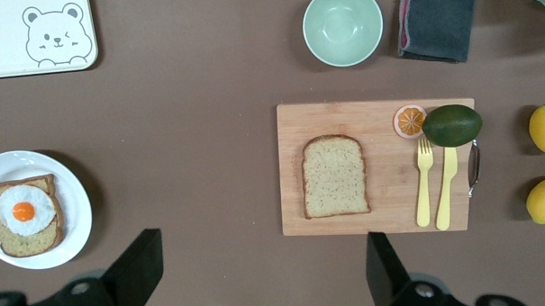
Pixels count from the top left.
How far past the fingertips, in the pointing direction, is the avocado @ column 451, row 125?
14.1in
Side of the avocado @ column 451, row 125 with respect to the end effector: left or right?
Right
